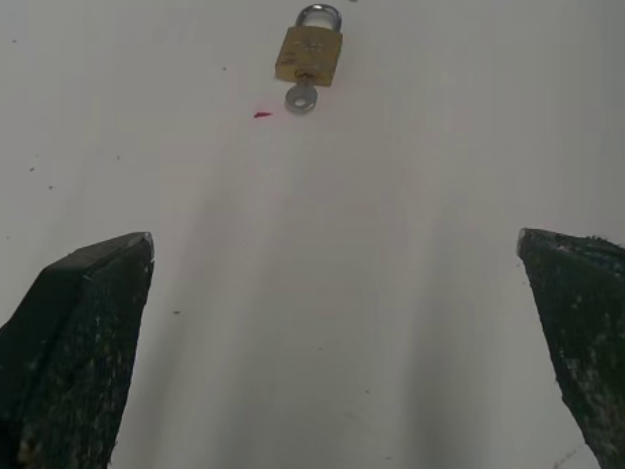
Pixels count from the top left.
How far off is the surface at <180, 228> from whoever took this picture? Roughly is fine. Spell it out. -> one hundred ninety millimetres
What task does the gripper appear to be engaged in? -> The open gripper appears to be approaching a padlock with a key in it, possibly to turn the key or pick up the lock.
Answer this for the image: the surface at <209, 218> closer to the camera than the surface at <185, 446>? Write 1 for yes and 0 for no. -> 0
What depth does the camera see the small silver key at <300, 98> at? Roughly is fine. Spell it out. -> two hundred ten millimetres
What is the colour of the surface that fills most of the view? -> The surface is white or pale grey.
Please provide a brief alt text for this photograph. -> Brass padlock with key before open gripper jaws
